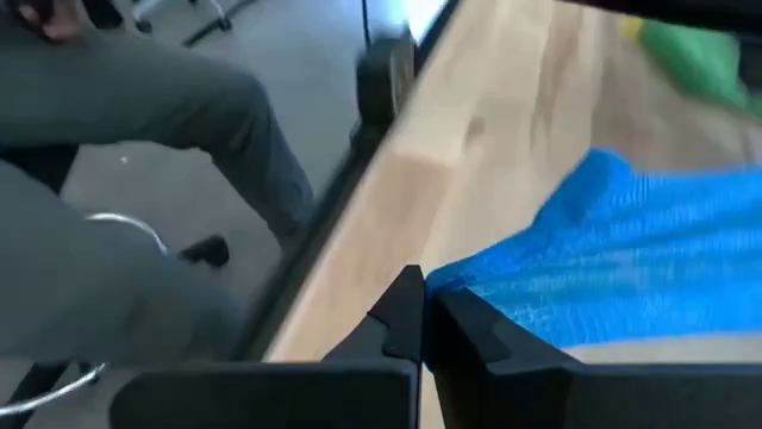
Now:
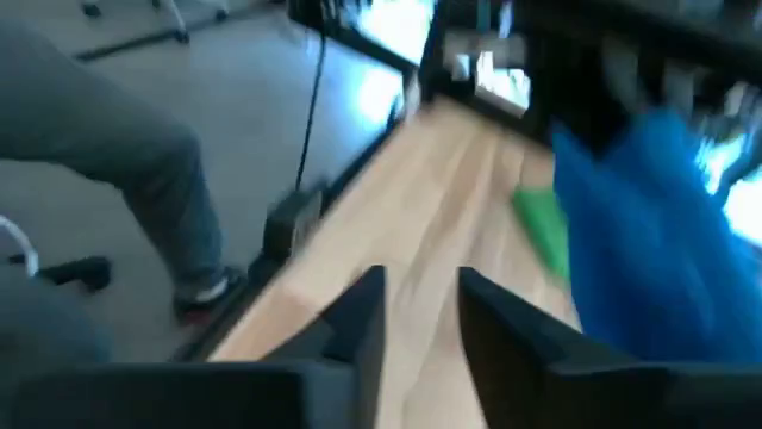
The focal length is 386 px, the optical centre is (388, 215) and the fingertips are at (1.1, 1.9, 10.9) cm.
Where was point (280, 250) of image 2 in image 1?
[382, 111]
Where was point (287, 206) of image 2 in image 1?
[377, 47]
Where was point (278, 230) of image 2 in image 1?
[373, 83]
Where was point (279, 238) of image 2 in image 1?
[376, 97]
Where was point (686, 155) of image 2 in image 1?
out of view
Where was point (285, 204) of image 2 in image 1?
[375, 48]
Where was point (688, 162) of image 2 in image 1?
out of view
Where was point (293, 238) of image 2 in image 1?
[393, 95]
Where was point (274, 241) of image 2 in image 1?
[371, 101]
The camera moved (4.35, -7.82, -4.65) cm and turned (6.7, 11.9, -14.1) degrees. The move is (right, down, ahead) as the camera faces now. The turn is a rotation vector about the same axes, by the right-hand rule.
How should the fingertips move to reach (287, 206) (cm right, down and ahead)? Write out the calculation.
Match in image 1: (377, 47)
Lens distortion: small
With the camera's turn undone = (377, 47) rotated by (-6.7, -11.9, 14.1) degrees = (333, 88)
Parallax in y = 88 - 206 = -118 px
Pixels from centre = 88 - 215 = -127 px
Depth = (focal length * move down - pixels from centre * move ahead) / parallax = (386 * (-7.82) - (-127) * (-4.65)) / (-118) = (-3018.52 - 590.55) / (-118) = -3609.07 / (-118) = 30.6 cm
Right of the camera = (x - centre x) * depth / focal length = (287 - 388) * 30.6 / 386 = -8.0 cm
Down from the camera = (y - centre y) * depth / focal length = (206 - 215) * 30.6 / 386 = -0.7 cm
Offset = (right, down, depth) - fingertips = (-8.0, -0.7, 30.6) - (1.1, 1.9, 10.9) = (-9.1, -2.6, 19.7) cm
Between the fingers? no
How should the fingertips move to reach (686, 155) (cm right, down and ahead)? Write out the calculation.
Match in image 1: out of view, so can't triangulate
Depth by eye ≈ 13.9 cm
Right of the camera ≈ 10.9 cm
Down from the camera ≈ -2.2 cm
Offset = (right, down, depth) - fingertips = (10.9, -2.2, 13.9) - (1.1, 1.9, 10.9) = (9.8, -4.1, 3.0) cm
Between the fingers? no
